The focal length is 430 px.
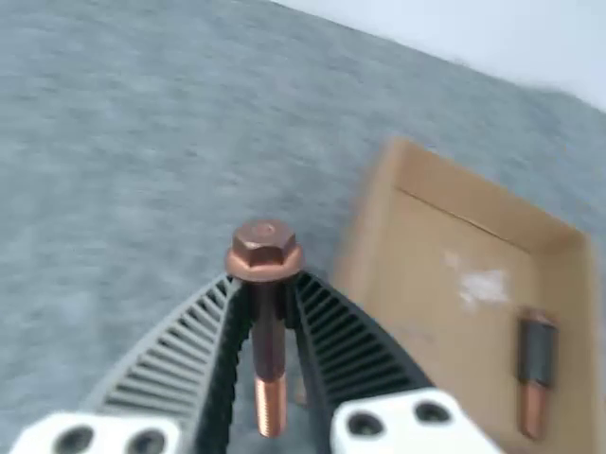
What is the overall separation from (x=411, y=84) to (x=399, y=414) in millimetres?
318

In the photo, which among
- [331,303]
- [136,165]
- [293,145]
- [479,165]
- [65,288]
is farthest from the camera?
[479,165]

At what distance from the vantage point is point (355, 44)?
344 mm

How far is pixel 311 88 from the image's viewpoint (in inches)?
12.05

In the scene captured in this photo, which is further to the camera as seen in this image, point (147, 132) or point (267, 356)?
point (147, 132)

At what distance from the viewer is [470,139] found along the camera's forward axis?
335mm

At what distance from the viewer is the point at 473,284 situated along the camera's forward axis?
26.5 centimetres

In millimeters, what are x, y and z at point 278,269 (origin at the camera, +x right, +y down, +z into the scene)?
(-6, 10, 104)

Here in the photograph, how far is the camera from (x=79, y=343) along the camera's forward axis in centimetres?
19.0

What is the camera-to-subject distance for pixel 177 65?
0.278m

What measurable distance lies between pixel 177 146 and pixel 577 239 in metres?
0.255

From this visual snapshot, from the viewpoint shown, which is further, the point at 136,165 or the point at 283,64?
the point at 283,64

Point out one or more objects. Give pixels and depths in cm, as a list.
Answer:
- copper bolt [265, 326]: 11.4 cm

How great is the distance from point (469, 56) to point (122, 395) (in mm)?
396

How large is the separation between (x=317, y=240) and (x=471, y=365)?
0.112 metres

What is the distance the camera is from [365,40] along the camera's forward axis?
0.350 meters

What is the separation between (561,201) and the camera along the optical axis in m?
0.334

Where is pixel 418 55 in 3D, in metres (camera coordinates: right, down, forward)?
(0.098, -0.147, 0.363)
